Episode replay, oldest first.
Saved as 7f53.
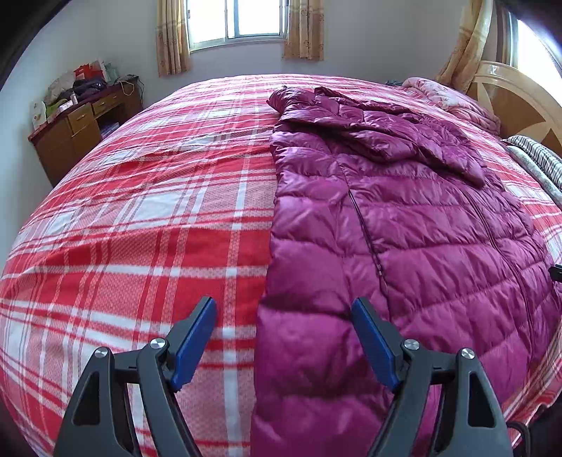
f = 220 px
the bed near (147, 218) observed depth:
6.5 inches
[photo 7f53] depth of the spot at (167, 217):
6.5 inches
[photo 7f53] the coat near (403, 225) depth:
5.9 inches
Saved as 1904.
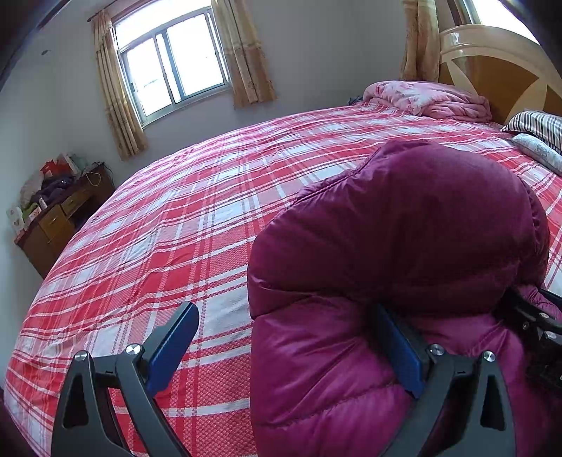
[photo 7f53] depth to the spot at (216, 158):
9.4 inches
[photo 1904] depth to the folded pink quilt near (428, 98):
21.2 inches
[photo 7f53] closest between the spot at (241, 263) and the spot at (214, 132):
The spot at (241, 263)
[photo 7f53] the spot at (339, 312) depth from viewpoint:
4.2 inches
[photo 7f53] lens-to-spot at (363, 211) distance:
6.4 inches
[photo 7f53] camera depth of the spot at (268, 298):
4.4 inches
